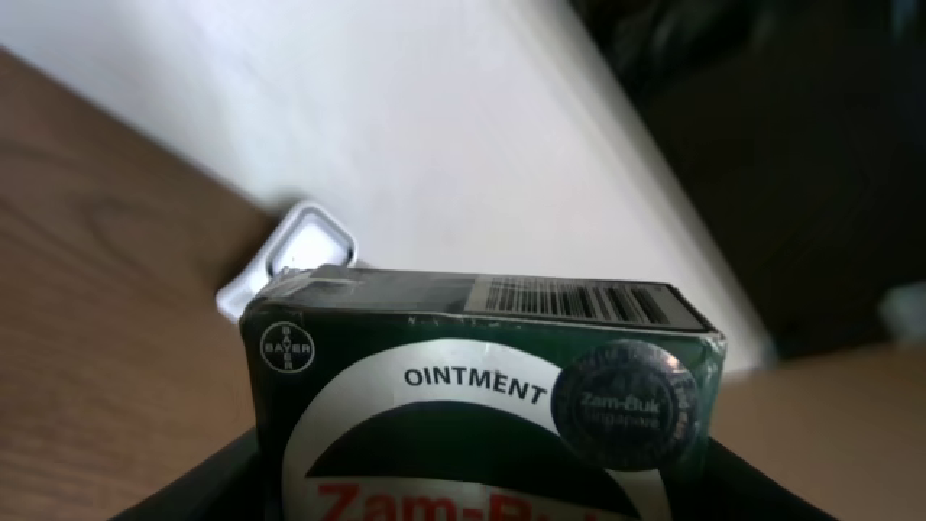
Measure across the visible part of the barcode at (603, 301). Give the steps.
True size ≈ 3.3 cm
Endpoints: (470, 292), (686, 307)
Size in pixels = sqrt((686 - 470)^2 + (307 - 292)^2) = 217 px
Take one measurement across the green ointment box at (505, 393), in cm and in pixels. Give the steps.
True size ≈ 6.6 cm
Endpoints: (253, 391), (714, 395)
Size in pixels = sqrt((714 - 253)^2 + (395 - 391)^2) = 461 px
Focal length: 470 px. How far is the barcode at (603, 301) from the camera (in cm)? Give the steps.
Distance = focal length * true size / size in pixels = 470 * 3.3 / 217 = 7.1 cm
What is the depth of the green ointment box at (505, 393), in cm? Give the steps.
Distance = focal length * true size / size in pixels = 470 * 6.6 / 461 = 6.7 cm
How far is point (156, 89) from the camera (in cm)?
41.2
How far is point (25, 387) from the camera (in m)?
0.330
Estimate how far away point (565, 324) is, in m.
0.064
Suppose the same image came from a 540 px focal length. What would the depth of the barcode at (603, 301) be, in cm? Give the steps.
Distance = focal length * true size / size in pixels = 540 * 3.3 / 217 = 8.2 cm
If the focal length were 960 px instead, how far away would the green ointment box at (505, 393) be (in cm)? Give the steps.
Distance = focal length * true size / size in pixels = 960 * 6.6 / 461 = 13.7 cm
